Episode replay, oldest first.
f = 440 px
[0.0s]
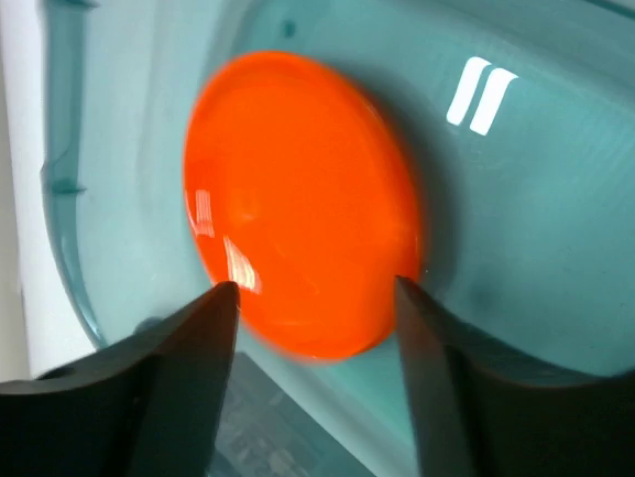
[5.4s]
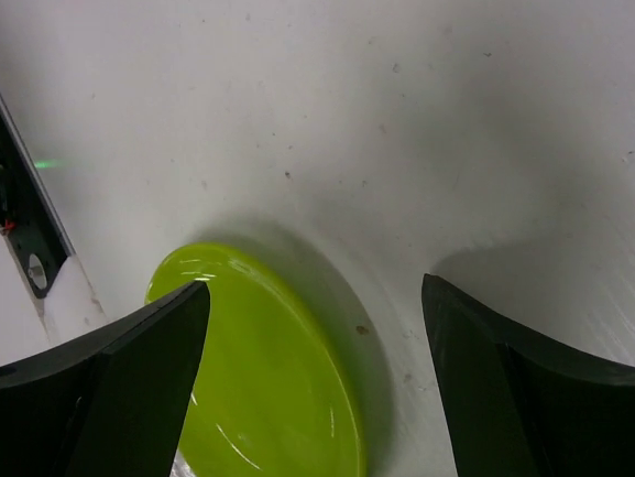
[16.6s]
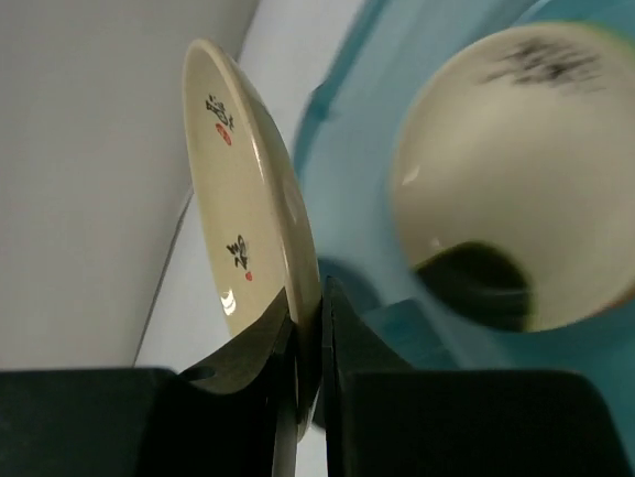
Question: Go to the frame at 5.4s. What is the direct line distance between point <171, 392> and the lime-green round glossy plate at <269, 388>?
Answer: Around 9.5 centimeters, point to point.

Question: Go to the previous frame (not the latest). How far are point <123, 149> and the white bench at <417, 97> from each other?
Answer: 18.2 centimeters or so.

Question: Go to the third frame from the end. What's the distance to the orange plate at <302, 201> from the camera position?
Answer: I'd say 19.9 centimeters.

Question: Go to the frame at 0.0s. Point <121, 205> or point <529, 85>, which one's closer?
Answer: Point <529, 85>, by the look of it.

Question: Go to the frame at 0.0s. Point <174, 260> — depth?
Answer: About 33.7 centimeters.

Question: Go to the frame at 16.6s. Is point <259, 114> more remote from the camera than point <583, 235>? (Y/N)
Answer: N

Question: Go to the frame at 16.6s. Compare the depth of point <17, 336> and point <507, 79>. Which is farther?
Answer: It's point <17, 336>.

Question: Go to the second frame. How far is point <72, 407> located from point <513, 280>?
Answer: About 11.6 centimeters.

